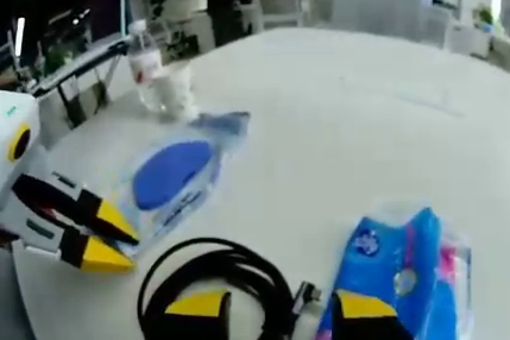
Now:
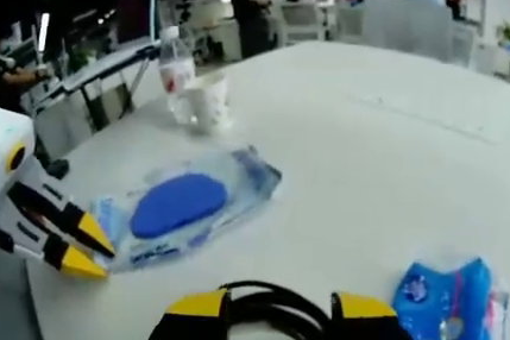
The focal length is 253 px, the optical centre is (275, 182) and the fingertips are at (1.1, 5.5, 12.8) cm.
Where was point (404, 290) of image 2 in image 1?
[355, 244]
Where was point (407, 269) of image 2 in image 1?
[357, 223]
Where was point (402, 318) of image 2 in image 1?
[356, 271]
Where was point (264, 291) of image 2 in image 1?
[227, 249]
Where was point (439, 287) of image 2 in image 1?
[390, 240]
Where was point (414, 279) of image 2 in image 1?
[364, 234]
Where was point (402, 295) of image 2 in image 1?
[353, 248]
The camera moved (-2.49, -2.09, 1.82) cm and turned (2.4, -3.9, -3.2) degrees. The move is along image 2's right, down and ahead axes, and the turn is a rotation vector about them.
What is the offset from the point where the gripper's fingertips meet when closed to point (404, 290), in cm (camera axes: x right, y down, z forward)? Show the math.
Same point in image 1: (355, 244)
Lens distortion: too large to triangulate
Estimated depth ≈ 15.4 cm
Right of the camera ≈ 9.4 cm
Down from the camera ≈ 7.9 cm
From the fingertips = (right, down, depth) − fingertips = (9.4, 7.9, 15.4) − (1.1, 5.5, 12.8) = (8.3, 2.4, 2.6) cm
Between the fingers? no
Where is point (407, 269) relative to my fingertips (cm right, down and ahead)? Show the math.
Same point in image 1: (357, 223)
Lens distortion: too large to triangulate
Estimated depth ≈ 17.8 cm
Right of the camera ≈ 10.7 cm
Down from the camera ≈ 7.1 cm
From the fingertips = (right, down, depth) − fingertips = (10.7, 7.1, 17.8) − (1.1, 5.5, 12.8) = (9.6, 1.6, 5.0) cm
Between the fingers? no
